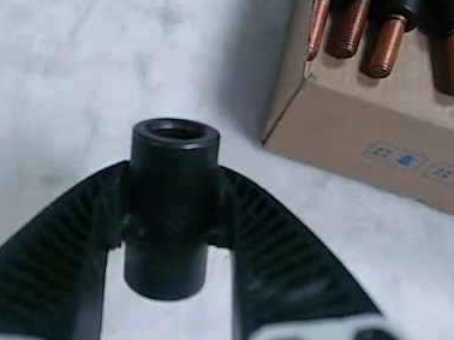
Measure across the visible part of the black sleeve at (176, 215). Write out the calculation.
Real size ≈ 4.3 cm
Endpoints: (176, 119), (176, 299)
Size in the image = 299 − 119 = 180 px
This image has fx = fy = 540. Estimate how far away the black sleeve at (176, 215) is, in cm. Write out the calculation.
Distance = focal length × real size ÷ size in the image = 540 × 4.3 ÷ 180 = 12.9 cm
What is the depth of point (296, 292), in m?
0.089
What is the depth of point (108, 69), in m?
0.222
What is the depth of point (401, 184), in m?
0.203
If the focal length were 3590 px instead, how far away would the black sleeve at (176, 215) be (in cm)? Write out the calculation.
Distance = focal length × real size ÷ size in the image = 3590 × 4.3 ÷ 180 = 85.8 cm
